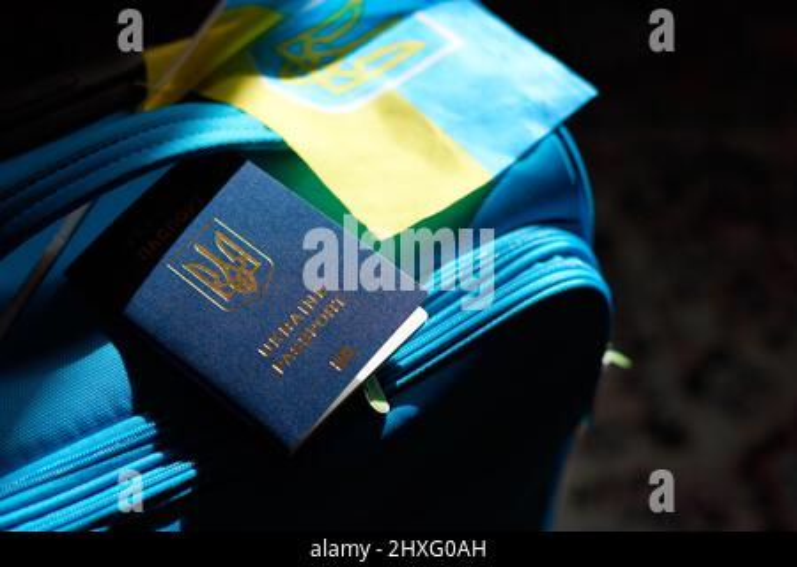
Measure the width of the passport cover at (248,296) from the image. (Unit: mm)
87
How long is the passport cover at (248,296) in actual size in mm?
125
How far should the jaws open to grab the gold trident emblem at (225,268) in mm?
23
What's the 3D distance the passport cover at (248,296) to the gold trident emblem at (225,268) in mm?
17
